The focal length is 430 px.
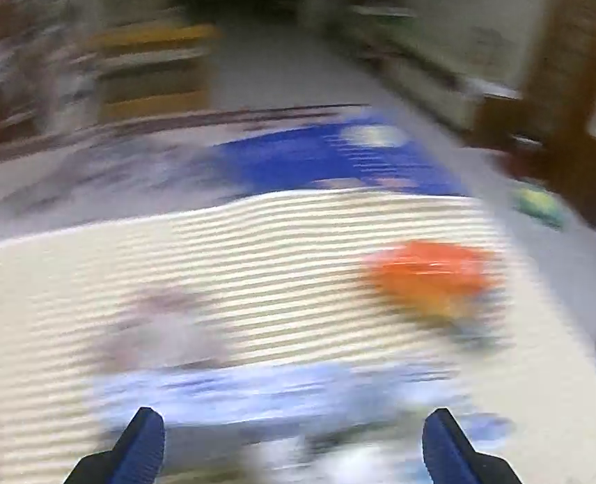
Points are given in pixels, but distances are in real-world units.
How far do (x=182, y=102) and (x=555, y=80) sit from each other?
6.757 ft

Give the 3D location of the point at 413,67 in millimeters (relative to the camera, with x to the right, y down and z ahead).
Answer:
(814, -1269, 2812)

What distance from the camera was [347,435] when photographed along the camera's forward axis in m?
0.23

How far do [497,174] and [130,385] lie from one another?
2460 mm

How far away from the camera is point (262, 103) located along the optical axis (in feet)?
8.30

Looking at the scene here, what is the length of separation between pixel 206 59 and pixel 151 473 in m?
1.98

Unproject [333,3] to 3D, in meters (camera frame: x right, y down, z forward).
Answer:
(0.390, -2.700, 4.282)

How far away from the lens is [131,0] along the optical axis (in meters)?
2.61

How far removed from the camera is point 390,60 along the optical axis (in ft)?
10.03

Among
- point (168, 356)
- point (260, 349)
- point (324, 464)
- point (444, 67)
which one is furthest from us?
point (444, 67)

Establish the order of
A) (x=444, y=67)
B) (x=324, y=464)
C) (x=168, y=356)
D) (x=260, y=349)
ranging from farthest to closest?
(x=444, y=67), (x=260, y=349), (x=168, y=356), (x=324, y=464)

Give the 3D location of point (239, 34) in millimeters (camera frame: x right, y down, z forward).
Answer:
(-550, -2043, 3815)

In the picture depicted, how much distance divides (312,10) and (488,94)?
111.58 inches

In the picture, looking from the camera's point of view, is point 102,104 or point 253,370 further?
point 102,104

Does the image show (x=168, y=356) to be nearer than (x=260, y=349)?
Yes

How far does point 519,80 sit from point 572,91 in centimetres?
45.6

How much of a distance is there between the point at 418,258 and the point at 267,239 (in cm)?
13.6

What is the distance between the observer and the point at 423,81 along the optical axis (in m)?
2.75

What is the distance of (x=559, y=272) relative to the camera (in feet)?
5.52

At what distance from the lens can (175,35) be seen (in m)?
1.70

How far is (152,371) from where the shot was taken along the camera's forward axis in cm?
23.2

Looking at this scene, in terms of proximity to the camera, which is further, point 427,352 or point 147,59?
point 147,59

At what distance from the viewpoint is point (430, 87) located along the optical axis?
8.847 ft
